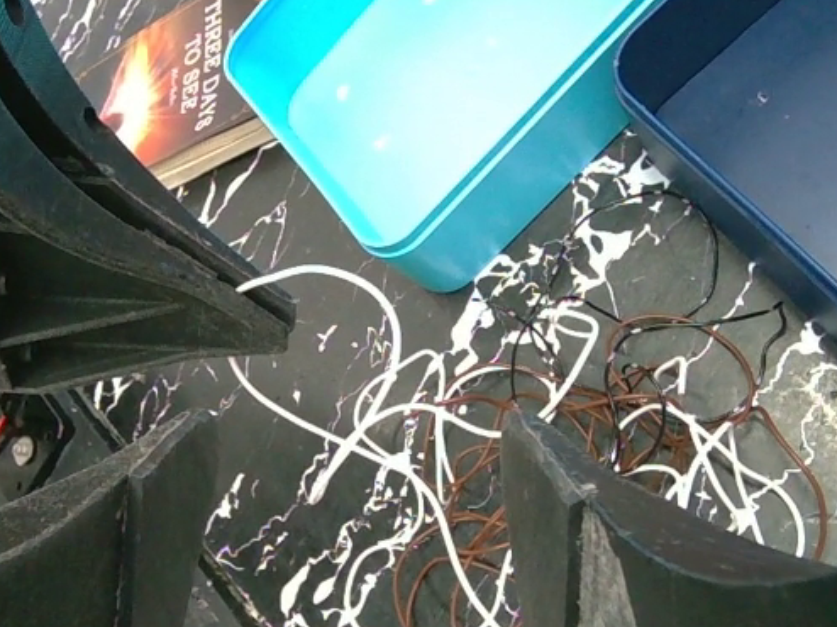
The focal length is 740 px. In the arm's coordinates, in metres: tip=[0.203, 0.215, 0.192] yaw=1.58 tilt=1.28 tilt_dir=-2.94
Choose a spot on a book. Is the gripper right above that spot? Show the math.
Book: pixel (182, 51)
Going straight down, the gripper lands at: (609, 508)
Gap right in the image ≈ -0.252 m
Gap up in the image ≈ 0.327 m
Image right, in the arm's axes = (cos(yaw), sin(yaw)) = (cos(1.58), sin(1.58)) = (-0.009, 1.000)
Image up, in the arm's axes = (-sin(yaw), cos(yaw)) = (-1.000, -0.009)
Move = gap right × image right + gap up × image up = -0.252 × (-0.009, 1.000) + 0.327 × (-1.000, -0.009) = (-0.325, -0.255) m
New position = tip + move = (0.203, 0.215) + (-0.325, -0.255) = (-0.122, -0.040) m
Distance to move = √((-0.325)² + (-0.255)²) = 0.413 m
Lined up (within 0.02 m)? 0.413 ≥ 0.02, so no
